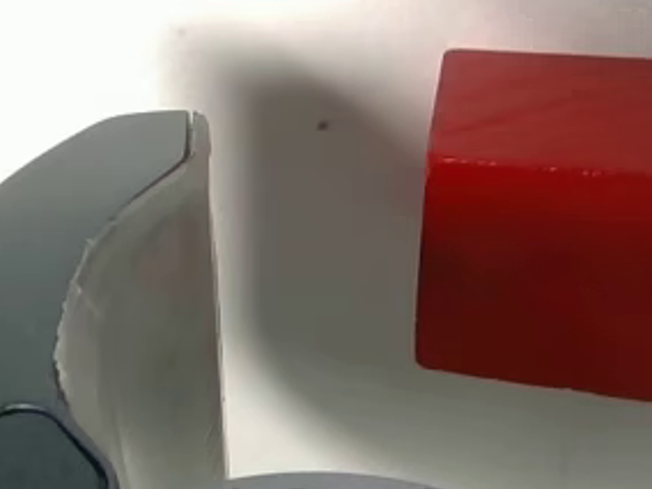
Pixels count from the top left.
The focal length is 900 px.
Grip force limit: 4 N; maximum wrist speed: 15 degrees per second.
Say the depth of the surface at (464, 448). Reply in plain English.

In this image, the depth of the surface at (464, 448) is roughly 21.6cm.

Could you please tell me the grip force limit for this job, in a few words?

4 N

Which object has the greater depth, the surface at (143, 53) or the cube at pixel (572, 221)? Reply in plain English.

Of the surface at (143, 53) and the cube at pixel (572, 221), the more remote from the camera is the surface at (143, 53).

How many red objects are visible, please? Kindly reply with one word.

One

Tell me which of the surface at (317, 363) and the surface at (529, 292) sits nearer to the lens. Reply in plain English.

Of the surface at (317, 363) and the surface at (529, 292), the shallower in depth is the surface at (529, 292).

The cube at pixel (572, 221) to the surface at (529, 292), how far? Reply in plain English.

The cube at pixel (572, 221) and the surface at (529, 292) are 1.4cm apart.

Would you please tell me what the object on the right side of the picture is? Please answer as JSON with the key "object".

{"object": "red block"}

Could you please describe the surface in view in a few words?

A plain, whitish surface

